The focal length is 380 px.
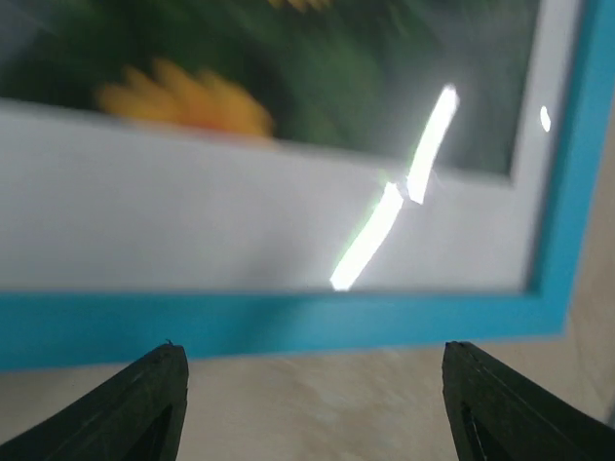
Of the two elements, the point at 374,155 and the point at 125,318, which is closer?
the point at 125,318

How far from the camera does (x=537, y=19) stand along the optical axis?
0.535ft

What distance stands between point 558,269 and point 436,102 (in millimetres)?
107

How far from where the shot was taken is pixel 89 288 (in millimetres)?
118

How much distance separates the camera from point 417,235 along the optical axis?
0.160 m

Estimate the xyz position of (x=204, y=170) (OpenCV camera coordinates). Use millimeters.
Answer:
(-34, -20, 125)

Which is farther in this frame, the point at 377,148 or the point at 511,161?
the point at 511,161

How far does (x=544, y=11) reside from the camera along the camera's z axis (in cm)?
16.4

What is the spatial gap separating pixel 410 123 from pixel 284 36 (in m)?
0.059

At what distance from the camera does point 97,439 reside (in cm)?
6.4

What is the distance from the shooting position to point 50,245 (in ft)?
0.369

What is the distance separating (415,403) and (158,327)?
0.121m

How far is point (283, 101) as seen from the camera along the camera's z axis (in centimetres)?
13.0

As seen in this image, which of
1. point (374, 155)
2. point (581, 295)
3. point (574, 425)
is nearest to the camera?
point (574, 425)

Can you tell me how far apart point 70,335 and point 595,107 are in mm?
234

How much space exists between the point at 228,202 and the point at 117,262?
4.0 cm

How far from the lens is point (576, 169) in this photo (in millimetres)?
178

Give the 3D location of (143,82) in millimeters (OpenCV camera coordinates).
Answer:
(-49, -45, 114)

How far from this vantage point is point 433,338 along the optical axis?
0.162 m

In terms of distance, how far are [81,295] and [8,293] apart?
0.019 meters

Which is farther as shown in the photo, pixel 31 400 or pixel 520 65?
pixel 520 65

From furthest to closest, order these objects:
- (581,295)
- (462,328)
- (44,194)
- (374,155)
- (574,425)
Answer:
(581,295), (462,328), (374,155), (44,194), (574,425)

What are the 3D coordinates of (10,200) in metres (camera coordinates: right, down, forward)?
(-0.084, -0.009, 0.107)
